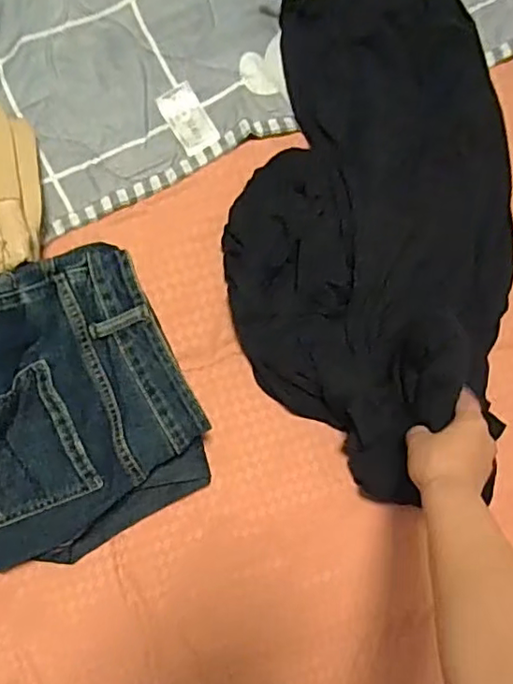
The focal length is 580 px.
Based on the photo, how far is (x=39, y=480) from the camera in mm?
516

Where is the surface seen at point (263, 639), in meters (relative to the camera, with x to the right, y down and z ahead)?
(0.008, 0.312, 0.559)

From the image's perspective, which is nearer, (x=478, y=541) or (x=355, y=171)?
(x=478, y=541)

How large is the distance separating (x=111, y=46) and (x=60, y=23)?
6.1cm

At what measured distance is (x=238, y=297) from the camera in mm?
611

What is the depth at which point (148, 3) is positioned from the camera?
71.0cm

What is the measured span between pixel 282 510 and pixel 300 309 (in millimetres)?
210

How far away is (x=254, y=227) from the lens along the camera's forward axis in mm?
623

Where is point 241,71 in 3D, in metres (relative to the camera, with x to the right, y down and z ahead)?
(-0.021, -0.282, 0.695)

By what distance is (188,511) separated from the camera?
583 mm

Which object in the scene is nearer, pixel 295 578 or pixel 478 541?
pixel 478 541

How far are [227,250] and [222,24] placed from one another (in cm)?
26.2

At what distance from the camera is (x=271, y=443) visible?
0.609 metres

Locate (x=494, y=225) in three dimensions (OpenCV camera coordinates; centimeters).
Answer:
(26.7, -12.3, 71.6)

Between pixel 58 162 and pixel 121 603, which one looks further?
pixel 58 162

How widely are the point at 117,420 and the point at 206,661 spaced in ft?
0.878

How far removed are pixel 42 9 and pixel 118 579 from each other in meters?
0.618

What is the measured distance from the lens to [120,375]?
0.547 meters

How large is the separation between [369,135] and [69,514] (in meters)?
0.506

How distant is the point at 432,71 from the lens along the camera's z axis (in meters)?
0.715

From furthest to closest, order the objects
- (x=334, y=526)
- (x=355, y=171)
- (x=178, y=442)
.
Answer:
(x=355, y=171) → (x=334, y=526) → (x=178, y=442)

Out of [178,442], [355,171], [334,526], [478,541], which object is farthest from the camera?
[355,171]

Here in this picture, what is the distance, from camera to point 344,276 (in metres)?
0.635
